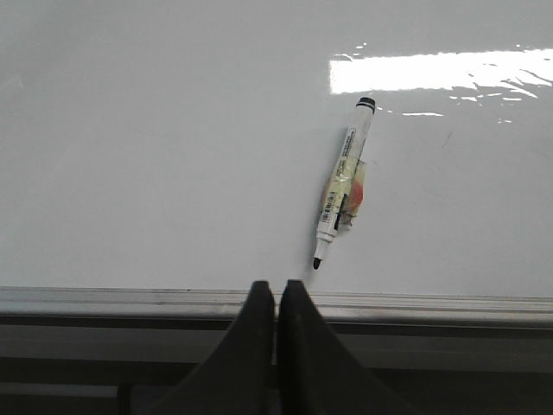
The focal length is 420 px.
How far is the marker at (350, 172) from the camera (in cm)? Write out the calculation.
Actual span ≈ 13.1 cm
Edges: (316, 269), (374, 108)
Span in the image = √((374 - 316)² + (269 - 108)²) = 171 px
Distance from the camera = focal length · actual span / span in the image = 420 · 13.1 / 171 = 32.2 cm
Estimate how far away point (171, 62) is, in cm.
37.3
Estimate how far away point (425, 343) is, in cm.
32.0
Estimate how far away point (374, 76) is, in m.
0.368
